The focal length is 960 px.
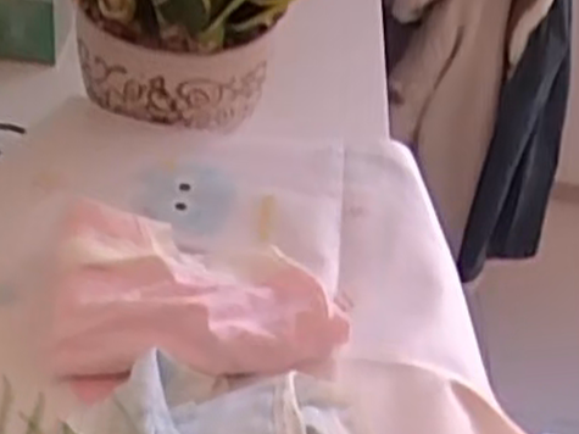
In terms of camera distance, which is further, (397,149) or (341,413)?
(397,149)

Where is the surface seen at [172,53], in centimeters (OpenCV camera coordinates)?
(-8.3, -11.4, 68.0)

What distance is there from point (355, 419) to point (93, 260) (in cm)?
17.7

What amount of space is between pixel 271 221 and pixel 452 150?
1028mm

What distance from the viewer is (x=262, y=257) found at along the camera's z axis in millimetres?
579

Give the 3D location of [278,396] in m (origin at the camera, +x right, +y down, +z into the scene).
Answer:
(-0.005, 0.087, 0.459)

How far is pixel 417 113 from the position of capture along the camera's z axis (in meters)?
1.546

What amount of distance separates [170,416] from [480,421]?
17.7 cm

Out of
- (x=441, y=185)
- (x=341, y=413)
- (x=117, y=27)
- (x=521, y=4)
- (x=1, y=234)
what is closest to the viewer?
(x=341, y=413)

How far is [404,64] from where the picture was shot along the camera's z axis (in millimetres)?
1468

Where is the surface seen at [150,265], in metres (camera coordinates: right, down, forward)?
(-0.079, 0.027, 0.540)

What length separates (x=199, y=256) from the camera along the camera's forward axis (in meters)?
0.581

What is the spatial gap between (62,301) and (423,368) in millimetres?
201

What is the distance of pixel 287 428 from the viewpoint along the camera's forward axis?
435 millimetres

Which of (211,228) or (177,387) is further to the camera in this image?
(211,228)

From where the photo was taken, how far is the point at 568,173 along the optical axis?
221.6 centimetres

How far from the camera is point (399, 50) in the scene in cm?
148.8

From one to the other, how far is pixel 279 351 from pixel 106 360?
0.092m

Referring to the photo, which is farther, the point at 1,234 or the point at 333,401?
the point at 1,234

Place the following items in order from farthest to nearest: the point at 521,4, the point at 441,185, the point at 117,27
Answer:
the point at 441,185 → the point at 521,4 → the point at 117,27

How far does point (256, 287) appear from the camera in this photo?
0.550 m

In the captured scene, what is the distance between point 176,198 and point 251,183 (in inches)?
2.34

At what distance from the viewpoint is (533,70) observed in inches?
57.74
